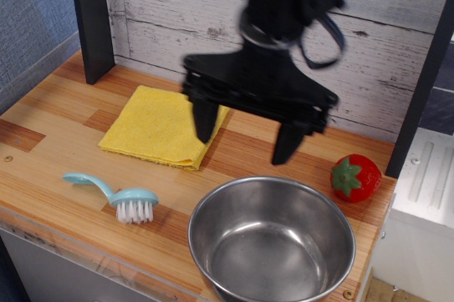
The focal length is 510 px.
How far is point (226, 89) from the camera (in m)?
0.348
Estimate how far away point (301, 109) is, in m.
0.332
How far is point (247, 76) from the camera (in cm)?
31.8
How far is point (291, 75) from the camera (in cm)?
33.4
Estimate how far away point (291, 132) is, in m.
0.339
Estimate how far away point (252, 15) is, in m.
0.290
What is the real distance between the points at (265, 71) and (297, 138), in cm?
5.6
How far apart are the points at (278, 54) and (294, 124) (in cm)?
5.4
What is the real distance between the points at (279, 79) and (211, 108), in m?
0.054
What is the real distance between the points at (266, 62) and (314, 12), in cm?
4.3
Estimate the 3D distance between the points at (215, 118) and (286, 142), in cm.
6.2
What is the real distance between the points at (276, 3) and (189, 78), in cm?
9.4
